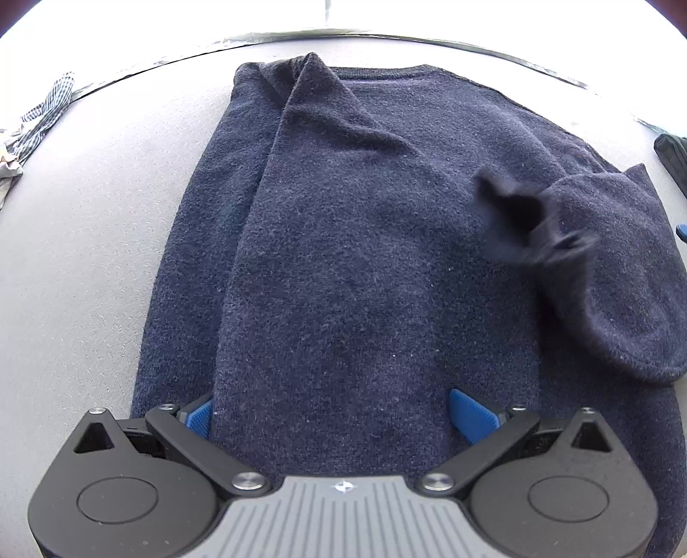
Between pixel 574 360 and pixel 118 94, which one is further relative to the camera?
pixel 118 94

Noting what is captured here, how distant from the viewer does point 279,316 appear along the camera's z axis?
0.466ft

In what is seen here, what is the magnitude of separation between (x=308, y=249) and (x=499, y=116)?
0.233 m

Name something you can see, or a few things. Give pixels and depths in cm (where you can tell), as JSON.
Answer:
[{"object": "grey desk", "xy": [86, 257], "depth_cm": 18.8}, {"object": "navy sweater", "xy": [364, 257], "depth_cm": 15.2}, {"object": "sleeve", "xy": [618, 274]}]

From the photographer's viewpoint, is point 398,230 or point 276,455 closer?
point 276,455

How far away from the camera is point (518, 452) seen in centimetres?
7.6

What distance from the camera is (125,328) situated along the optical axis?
0.536 feet

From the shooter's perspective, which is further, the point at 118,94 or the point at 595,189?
the point at 118,94

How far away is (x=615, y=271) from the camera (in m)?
0.145

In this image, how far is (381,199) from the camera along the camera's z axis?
170 millimetres

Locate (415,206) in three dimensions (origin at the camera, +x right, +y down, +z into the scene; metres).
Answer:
(0.040, -0.058, 0.167)

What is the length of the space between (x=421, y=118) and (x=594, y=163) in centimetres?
17.9

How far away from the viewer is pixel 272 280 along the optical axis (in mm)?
147

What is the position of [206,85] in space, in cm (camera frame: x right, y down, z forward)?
(-16.8, -27.8, 29.5)

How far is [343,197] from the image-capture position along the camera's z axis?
0.168 metres

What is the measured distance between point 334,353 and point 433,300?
5.2cm

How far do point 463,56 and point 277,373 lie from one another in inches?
19.60

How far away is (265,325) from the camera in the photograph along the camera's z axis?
14.1cm
